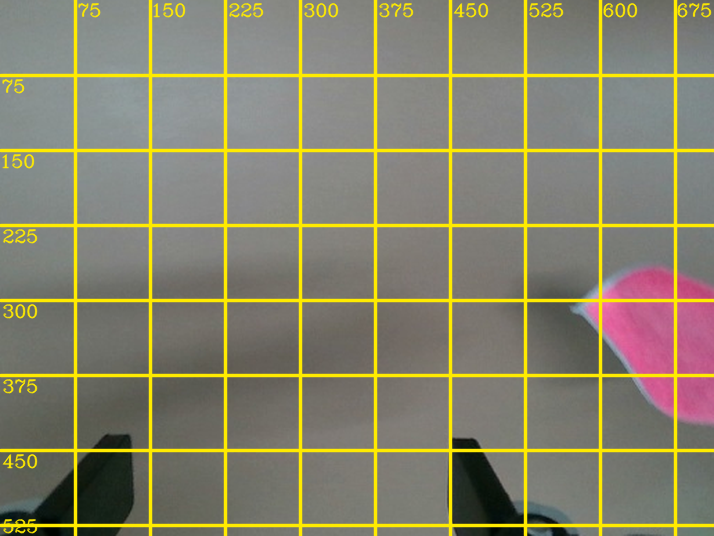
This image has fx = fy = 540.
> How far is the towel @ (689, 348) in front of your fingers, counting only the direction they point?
27.5 cm.
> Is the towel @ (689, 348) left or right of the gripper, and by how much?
31.1 cm to the right.
